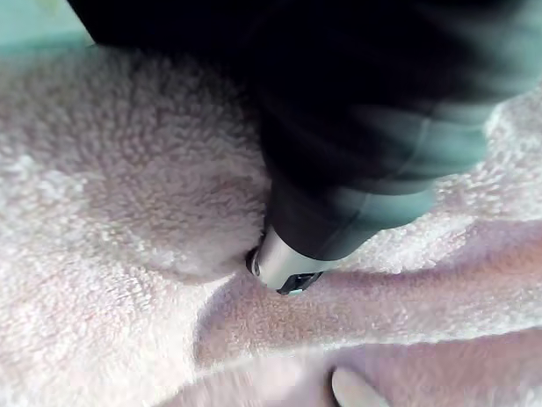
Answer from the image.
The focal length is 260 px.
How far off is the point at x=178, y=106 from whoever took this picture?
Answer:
9.0 centimetres
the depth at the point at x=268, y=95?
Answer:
7.8 centimetres
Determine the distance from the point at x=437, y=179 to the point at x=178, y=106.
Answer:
9.1 centimetres
